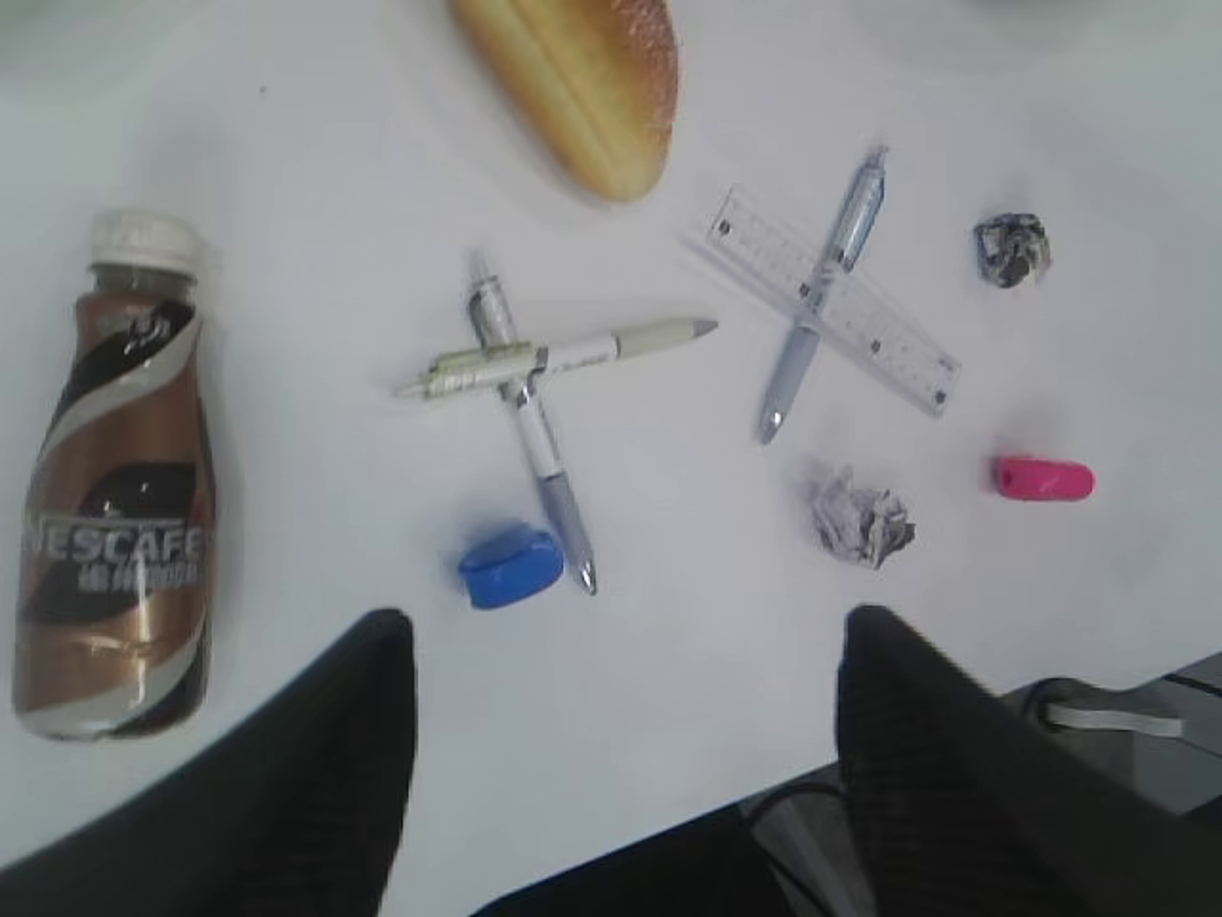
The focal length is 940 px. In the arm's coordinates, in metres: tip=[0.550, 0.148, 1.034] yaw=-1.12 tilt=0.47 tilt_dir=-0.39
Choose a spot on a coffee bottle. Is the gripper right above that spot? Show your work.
Coffee bottle: at (121, 505)
Going straight down, the gripper lands at: (380, 467)
Error right in the picture ≈ -0.084 m
Error up in the picture ≈ -0.003 m
Picture right, in the arm's axes = (cos(yaw), sin(yaw)) = (cos(-1.12), sin(-1.12)) = (0.436, -0.900)
Picture up, in the arm's axes = (-sin(yaw), cos(yaw)) = (0.900, 0.436)
Move = error right · picture right + error up · picture up = -0.084 · (0.436, -0.900) + (-0.003) · (0.900, 0.436) = (-0.039, 0.074) m
Goal = tip + move = (0.550, 0.148) + (-0.039, 0.074) = (0.511, 0.222) m
Length of the move = √((-0.039)² + 0.074²) = 0.084 m
Lined up (within 0.02 m)? 0.084 ≥ 0.02, so no
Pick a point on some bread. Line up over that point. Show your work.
Bread: at (587, 67)
Going straight down, the gripper lands at: (380, 467)
Error right in the picture ≈ 0.068 m
Error up in the picture ≈ 0.147 m
Picture right, in the arm's axes = (cos(yaw), sin(yaw)) = (cos(-1.12), sin(-1.12)) = (0.436, -0.900)
Picture up, in the arm's axes = (-sin(yaw), cos(yaw)) = (0.900, 0.436)
Move = error right · picture right + error up · picture up = 0.068 · (0.436, -0.900) + 0.147 · (0.900, 0.436) = (0.162, 0.003) m
Goal = tip + move = (0.550, 0.148) + (0.162, 0.003) = (0.712, 0.151) m
Length of the move = √(0.162² + 0.003²) = 0.162 m
Lined up already (within 0.02 m)? 0.162 ≥ 0.02, so no
